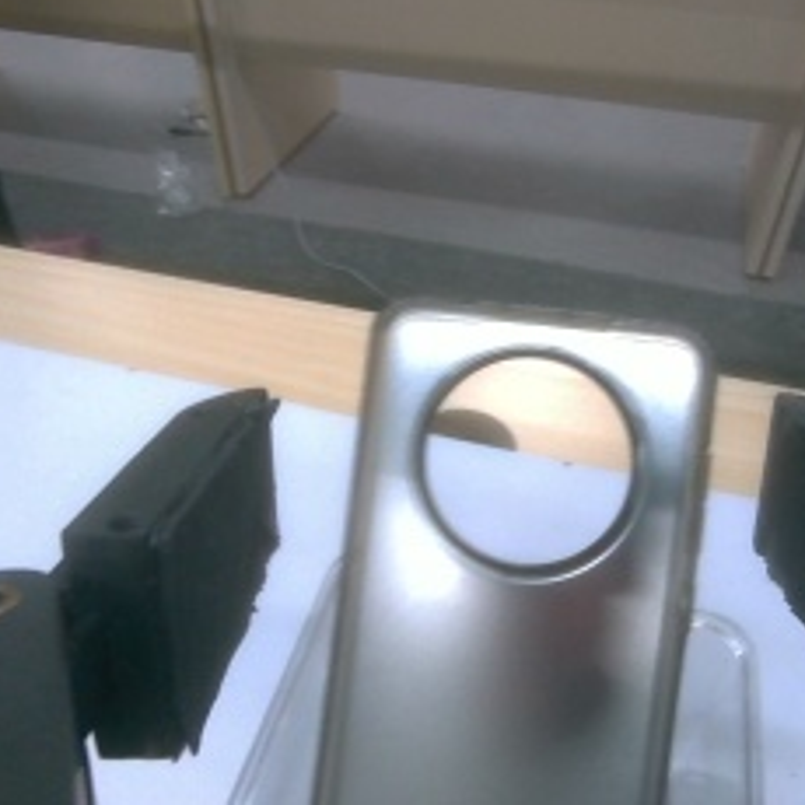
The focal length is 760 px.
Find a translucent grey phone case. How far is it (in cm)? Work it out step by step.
Position in the image: (505, 670)
Edges: (349, 547), (692, 590)
Size in the image = sqrt((692 - 349)**2 + (590 - 547)**2) = 346 px
Physical size ~ 8.0 cm
Depth = focal length * physical size / size in the image = 760 * 8.0 / 346 = 17.6 cm
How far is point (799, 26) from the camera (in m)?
1.30
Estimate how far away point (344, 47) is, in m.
1.53
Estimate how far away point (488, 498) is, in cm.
29.1
